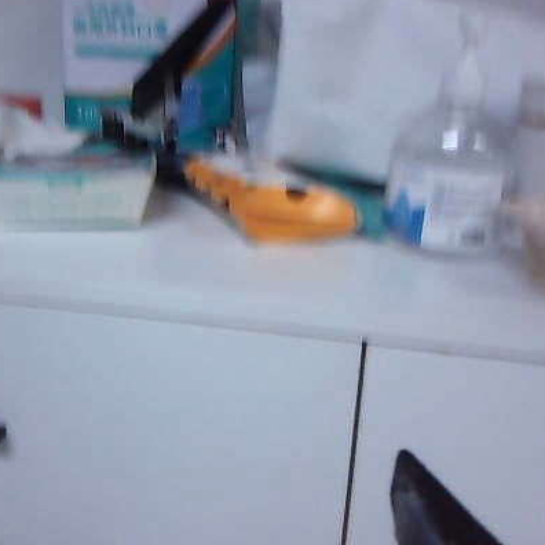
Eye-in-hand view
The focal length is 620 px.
> Is the bottle at 452,156 left or right of the gripper, and by how much?
Right by 165 mm
> What is the forward (approach-axis) distance from the jaw tips to the bottle at 452,156?
322 mm
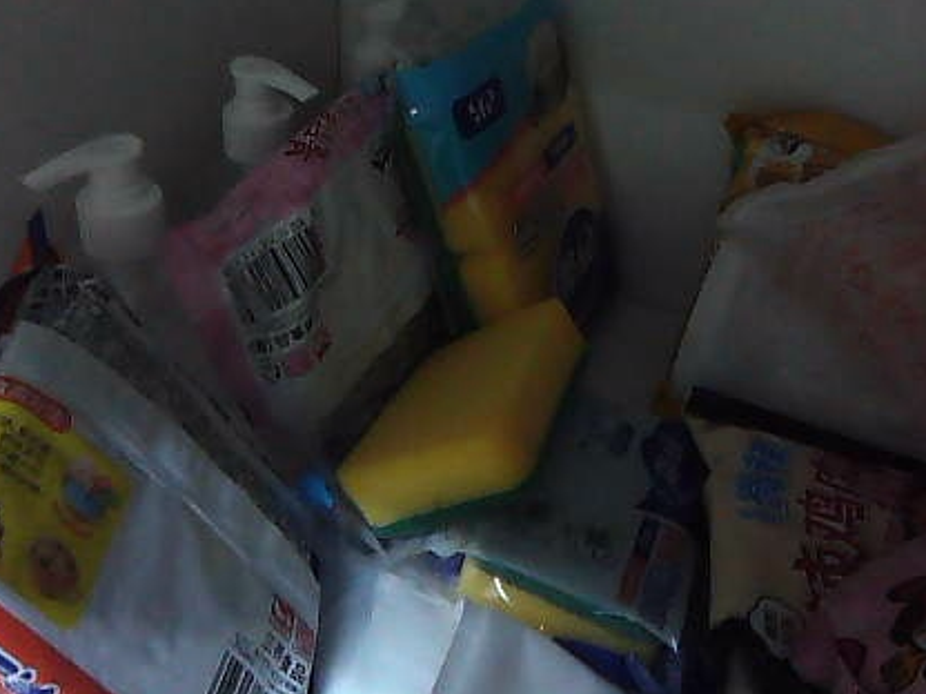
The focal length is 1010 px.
> Is the bottle at 266,96 left or right of the gripper, and by how much?
Left by 72 mm
> What is the forward (approach-axis) distance from the jaw tips to the bottle at 266,96?
330 mm
